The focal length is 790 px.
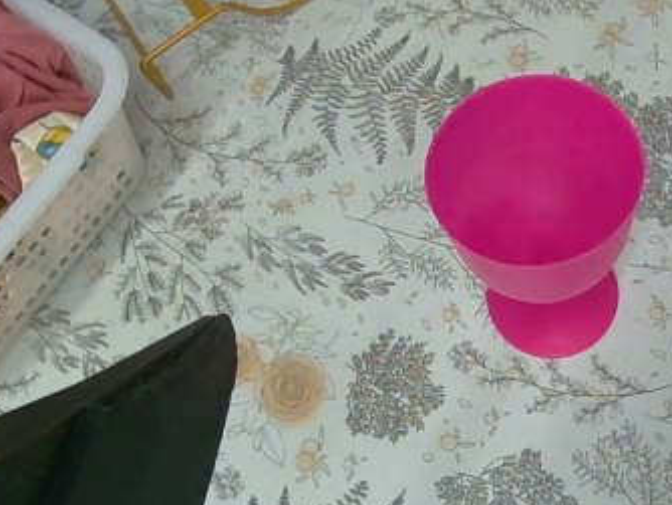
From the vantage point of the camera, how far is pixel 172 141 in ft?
1.833

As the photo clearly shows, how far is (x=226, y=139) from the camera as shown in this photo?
0.547 m

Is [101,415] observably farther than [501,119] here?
No

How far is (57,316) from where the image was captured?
53.4cm

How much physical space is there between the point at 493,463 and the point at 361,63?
27.8 cm

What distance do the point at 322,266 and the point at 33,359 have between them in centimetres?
19.3

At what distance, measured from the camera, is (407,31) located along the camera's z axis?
21.09 inches

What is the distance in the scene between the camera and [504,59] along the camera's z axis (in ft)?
1.660

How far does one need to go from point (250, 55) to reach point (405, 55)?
0.112 meters

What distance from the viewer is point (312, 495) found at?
44.3 cm

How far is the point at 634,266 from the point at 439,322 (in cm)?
11.7

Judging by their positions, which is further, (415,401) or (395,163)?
(395,163)

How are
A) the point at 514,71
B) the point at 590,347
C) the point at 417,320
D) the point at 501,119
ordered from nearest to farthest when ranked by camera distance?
the point at 501,119 → the point at 590,347 → the point at 417,320 → the point at 514,71

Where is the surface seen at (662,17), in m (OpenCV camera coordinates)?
(0.212, -0.154, 0.483)

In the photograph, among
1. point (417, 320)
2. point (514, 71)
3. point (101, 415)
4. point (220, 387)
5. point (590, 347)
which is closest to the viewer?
point (101, 415)

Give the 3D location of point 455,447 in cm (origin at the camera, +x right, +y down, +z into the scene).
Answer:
(6.6, 10.7, 42.8)

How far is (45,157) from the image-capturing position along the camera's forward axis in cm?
45.4

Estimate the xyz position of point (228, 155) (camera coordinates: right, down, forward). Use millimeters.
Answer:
(-70, -65, 541)

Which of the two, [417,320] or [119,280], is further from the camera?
[119,280]

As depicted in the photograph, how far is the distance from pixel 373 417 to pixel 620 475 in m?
0.139

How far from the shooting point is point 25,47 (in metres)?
0.476

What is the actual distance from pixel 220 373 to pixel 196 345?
0.013 metres

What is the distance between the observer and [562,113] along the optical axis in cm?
31.9
